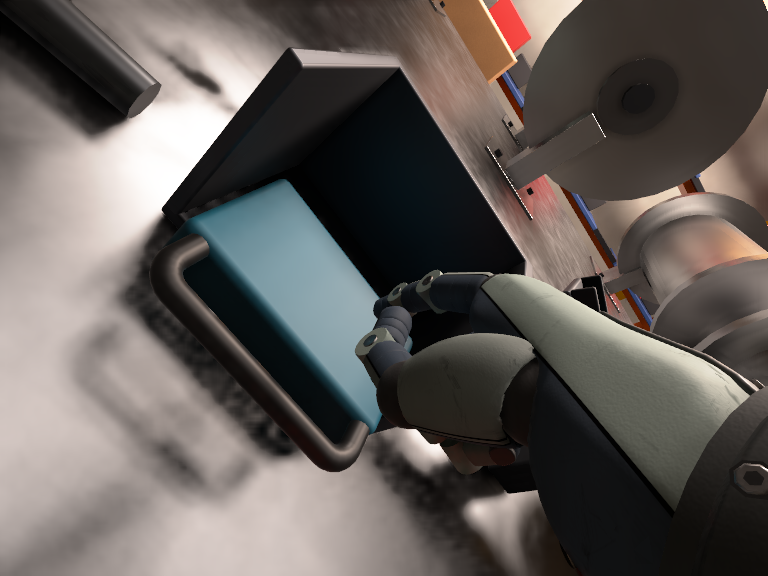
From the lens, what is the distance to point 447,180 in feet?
0.985

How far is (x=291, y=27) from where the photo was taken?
469 millimetres

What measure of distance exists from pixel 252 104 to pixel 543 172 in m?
1.092

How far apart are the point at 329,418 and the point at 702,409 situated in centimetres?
18.6

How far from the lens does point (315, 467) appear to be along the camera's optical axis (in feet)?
0.759

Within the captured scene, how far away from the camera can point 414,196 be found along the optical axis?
1.036 feet

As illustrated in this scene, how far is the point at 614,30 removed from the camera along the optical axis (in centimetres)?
95.1

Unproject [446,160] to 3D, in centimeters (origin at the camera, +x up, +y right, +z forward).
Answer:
(10.0, 4.9, 29.3)

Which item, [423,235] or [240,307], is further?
[423,235]

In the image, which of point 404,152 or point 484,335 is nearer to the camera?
point 484,335

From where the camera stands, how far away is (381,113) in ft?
0.959

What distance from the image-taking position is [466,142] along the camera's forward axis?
3.076 ft

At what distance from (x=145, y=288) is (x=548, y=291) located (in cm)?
19.8

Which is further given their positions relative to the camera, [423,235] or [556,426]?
[423,235]

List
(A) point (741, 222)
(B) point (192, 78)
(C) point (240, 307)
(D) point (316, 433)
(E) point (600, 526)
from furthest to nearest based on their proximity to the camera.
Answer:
1. (A) point (741, 222)
2. (B) point (192, 78)
3. (C) point (240, 307)
4. (D) point (316, 433)
5. (E) point (600, 526)

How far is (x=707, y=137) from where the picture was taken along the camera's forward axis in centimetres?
99.2

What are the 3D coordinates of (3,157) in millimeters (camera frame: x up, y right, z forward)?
(61, -179, 177)

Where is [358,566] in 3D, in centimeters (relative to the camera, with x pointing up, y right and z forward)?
(-16.7, -1.5, 22.5)

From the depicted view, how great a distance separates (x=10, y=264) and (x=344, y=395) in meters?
0.161

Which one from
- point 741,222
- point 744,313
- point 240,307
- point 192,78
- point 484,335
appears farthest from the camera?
point 741,222

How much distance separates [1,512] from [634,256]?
2.144 metres

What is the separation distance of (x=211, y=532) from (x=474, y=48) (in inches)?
90.97

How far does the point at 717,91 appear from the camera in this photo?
0.943m
